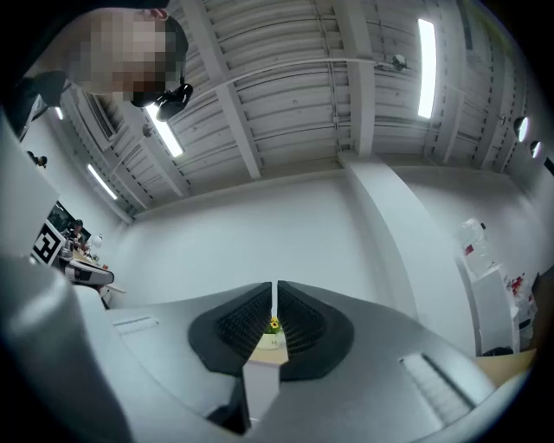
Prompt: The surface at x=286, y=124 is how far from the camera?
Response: About 5.4 feet.

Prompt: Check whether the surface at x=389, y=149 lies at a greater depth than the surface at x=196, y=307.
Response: Yes.

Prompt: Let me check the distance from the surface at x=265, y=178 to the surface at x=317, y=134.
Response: About 3.4 feet.

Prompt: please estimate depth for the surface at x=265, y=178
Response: About 6.4 feet.

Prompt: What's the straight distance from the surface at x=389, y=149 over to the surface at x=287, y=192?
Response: About 6.6 feet.

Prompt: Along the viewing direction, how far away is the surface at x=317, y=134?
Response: About 5.6 feet.

